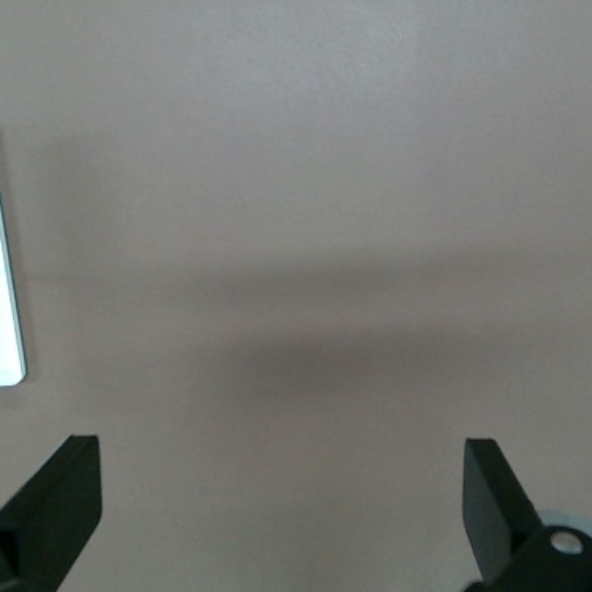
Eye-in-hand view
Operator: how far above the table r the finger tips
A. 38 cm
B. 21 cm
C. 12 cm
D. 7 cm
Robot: A
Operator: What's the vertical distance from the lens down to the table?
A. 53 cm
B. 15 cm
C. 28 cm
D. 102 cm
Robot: A
